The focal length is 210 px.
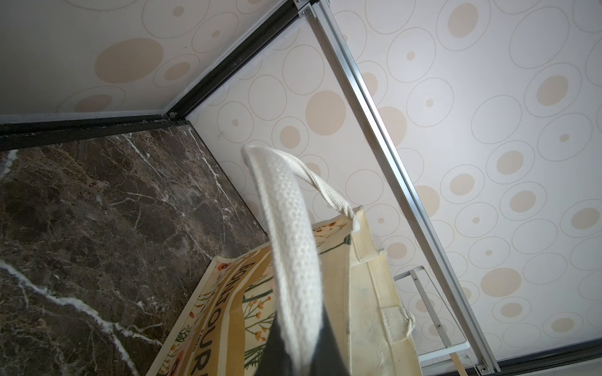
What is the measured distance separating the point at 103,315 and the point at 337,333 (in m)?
0.307

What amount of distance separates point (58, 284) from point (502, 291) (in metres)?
1.003

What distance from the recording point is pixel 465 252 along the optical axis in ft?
2.063

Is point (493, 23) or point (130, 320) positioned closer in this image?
point (130, 320)

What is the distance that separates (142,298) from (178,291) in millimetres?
54

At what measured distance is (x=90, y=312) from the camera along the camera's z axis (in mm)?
238

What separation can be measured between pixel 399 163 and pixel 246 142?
1.364 ft

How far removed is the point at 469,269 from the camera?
0.645m

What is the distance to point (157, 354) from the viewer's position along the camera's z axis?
0.902 ft

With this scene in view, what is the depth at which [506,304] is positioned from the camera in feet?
2.187

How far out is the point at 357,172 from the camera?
598 mm

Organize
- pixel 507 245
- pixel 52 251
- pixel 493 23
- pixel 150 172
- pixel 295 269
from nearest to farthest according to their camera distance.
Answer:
pixel 295 269, pixel 52 251, pixel 150 172, pixel 493 23, pixel 507 245

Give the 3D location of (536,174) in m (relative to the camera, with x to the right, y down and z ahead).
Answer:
(0.592, -0.032, 0.537)

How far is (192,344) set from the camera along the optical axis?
0.736 ft

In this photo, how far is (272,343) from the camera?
0.066 meters

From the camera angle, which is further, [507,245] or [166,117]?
[507,245]

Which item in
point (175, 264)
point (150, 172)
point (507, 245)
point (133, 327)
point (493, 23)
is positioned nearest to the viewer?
point (133, 327)

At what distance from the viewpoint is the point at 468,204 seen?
0.582m

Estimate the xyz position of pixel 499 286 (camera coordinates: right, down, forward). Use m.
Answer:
(0.607, 0.281, 0.650)

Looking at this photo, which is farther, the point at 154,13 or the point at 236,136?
the point at 236,136

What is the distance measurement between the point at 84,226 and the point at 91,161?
98 mm

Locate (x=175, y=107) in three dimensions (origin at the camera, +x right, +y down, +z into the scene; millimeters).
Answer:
(-336, -202, 560)

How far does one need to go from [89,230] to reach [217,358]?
24.2 centimetres
